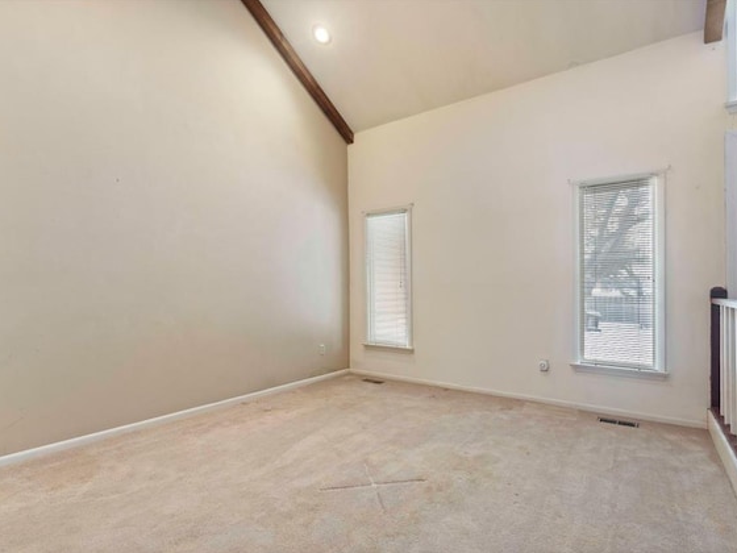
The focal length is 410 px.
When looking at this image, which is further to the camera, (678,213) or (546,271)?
(546,271)

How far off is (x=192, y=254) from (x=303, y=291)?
4.42 ft

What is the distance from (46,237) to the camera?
296 centimetres

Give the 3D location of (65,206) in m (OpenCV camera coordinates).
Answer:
(-2.15, -0.50, 3.05)

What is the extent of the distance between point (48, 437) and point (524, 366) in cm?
385

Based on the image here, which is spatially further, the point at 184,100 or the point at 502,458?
the point at 184,100

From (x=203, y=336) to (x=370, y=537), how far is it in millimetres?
2591

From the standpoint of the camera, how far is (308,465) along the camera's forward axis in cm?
263

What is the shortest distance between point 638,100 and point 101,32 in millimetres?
4311

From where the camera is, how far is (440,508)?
6.77ft

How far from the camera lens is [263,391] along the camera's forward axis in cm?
432

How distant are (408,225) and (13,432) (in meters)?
3.78

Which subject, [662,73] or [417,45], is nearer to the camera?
[662,73]

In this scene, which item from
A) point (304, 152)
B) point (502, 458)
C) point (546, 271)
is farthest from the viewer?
point (304, 152)

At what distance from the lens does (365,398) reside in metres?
4.15

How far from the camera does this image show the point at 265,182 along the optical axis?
4.41 meters

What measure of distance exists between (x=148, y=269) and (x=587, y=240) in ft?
12.4

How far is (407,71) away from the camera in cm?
434

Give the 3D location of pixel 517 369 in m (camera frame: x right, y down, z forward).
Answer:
(1.46, 0.91, 3.98)

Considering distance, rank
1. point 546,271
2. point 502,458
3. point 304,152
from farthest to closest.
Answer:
point 304,152 > point 546,271 > point 502,458

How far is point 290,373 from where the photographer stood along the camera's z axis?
4611mm

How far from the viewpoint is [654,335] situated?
3294mm

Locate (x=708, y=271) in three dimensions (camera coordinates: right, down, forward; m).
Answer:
(2.63, -0.04, 3.08)
